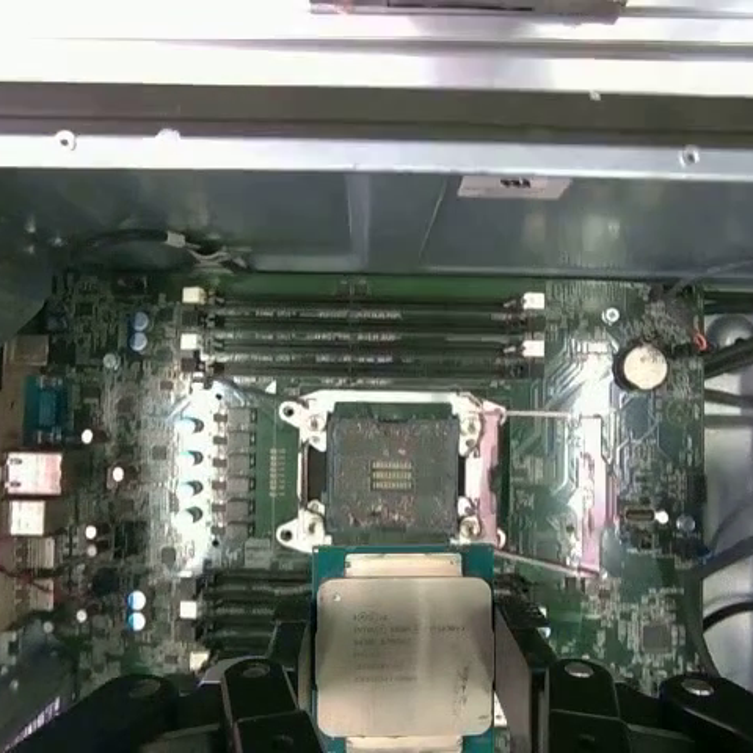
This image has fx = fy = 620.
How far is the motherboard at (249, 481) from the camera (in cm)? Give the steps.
Actual span ≈ 30.2 cm
Endpoints: (7, 481), (700, 481)
Span in the image = 700 − 7 = 693 px
Distance from the camera = focal length × actual span / span in the image = 620 × 30.2 / 693 = 27.0 cm
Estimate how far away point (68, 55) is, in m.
0.305
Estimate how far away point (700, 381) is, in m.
0.286
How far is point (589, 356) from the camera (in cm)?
28.6
